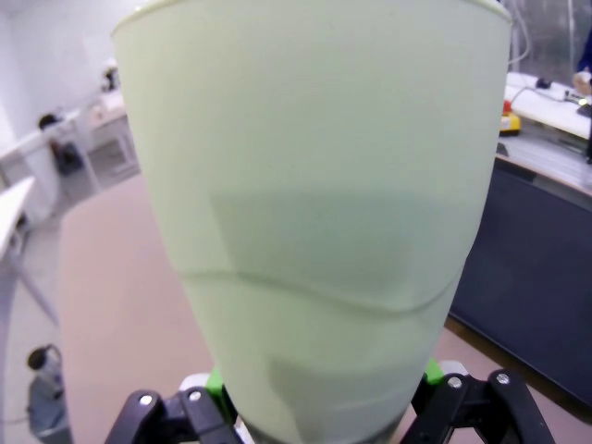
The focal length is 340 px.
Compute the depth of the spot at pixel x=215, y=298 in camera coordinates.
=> 7.3 cm
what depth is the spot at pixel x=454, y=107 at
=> 5.1 cm
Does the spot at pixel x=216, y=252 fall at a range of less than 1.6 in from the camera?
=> no
